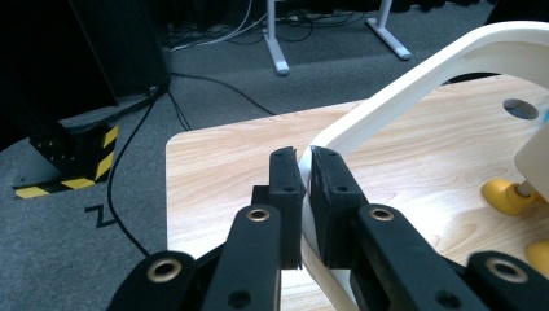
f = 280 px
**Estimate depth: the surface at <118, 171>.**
Depth: 1.13 meters.

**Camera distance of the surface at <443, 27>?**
Roughly 1.93 meters from the viewpoint.

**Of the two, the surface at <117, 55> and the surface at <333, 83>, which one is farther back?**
That would be the surface at <333, 83>.

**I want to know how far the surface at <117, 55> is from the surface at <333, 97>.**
~1.02 meters

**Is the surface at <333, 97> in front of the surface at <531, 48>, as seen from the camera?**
no

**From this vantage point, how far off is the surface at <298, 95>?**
The camera is 1.44 meters from the surface at <298, 95>.

